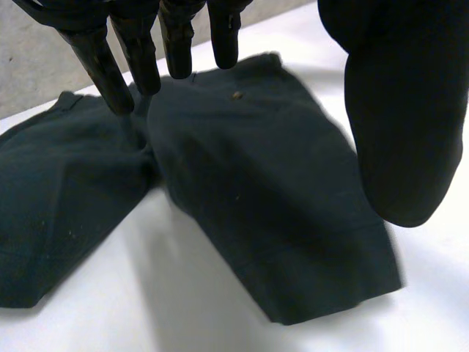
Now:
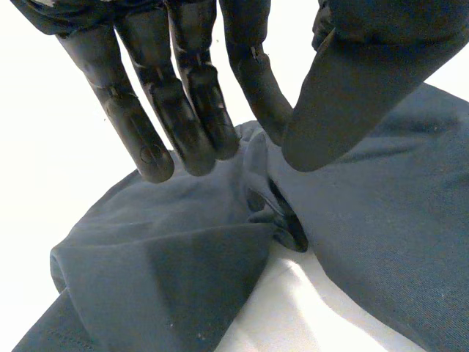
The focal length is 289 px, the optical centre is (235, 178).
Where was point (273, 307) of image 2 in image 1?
[143, 220]
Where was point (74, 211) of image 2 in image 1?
out of view
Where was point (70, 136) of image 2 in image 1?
out of view
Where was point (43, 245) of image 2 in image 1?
out of view
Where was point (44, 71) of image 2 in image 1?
out of view
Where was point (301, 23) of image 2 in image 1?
out of view
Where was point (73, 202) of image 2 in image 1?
out of view
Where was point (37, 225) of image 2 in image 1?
out of view
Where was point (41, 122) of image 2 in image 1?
out of view
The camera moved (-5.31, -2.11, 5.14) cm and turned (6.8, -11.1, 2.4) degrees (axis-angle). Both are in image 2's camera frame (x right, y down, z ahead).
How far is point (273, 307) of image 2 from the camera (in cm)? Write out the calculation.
Same point in image 1: (143, 220)
Lens distortion: small
Corrected for the turn = (143, 220) rotated by (-6.8, 11.1, -2.4) degrees = (203, 256)
Disparity in x = 203 - 273 = -70 px
Pixels from centre = 203 - 235 = -32 px
Depth = (focal length × move right - pixels from centre × move ahead) / disparity = (289 × (-5.31) - (-32) × 5.14) / (-70) = (-1534.59 - (-164.48)) / (-70) = -1370.11 / (-70) = 19.6 cm
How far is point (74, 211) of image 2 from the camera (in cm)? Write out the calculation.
Same point in image 1: out of view, so can't triangulate
Depth ≈ 53.2 cm
